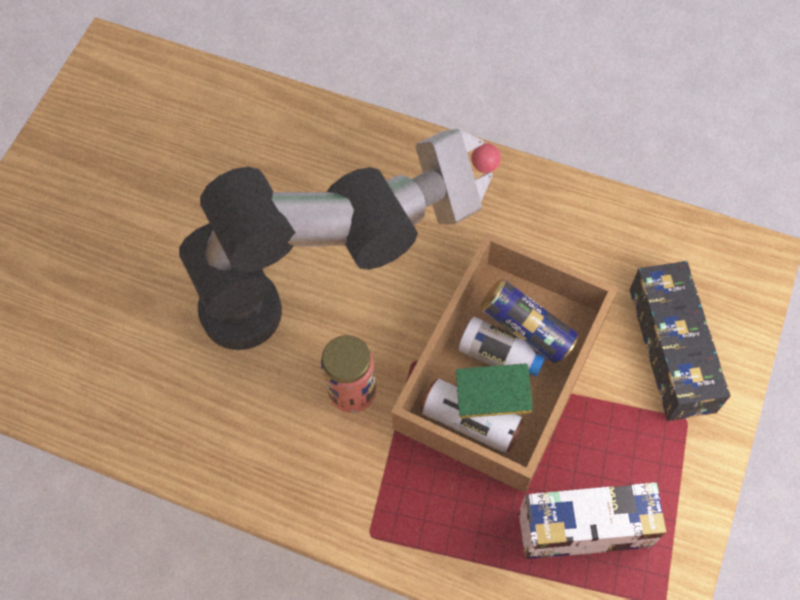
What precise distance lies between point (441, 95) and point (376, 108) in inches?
35.83

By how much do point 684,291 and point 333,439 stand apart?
527 mm

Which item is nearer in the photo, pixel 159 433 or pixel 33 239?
pixel 159 433

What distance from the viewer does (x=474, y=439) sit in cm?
138.3

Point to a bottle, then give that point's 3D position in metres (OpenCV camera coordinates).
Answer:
(498, 347), at (0.135, 0.065, 1.384)

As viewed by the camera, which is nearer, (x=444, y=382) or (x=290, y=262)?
(x=444, y=382)

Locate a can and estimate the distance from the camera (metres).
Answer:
(475, 427), 1.343 metres

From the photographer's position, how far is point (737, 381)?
1.413 metres

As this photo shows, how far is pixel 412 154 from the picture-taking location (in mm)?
1584

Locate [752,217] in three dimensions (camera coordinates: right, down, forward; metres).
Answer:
(0.817, -0.191, 2.334)

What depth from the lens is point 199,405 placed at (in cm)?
141.6

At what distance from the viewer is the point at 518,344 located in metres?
1.385

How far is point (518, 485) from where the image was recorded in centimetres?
133.8

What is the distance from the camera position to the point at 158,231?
1.536 metres

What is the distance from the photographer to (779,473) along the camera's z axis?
2079 mm

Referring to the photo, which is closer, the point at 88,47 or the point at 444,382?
the point at 444,382

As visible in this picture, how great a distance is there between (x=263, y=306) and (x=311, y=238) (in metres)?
0.211

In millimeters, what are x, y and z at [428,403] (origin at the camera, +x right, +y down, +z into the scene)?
(38, 139, 1357)

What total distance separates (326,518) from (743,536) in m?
1.059
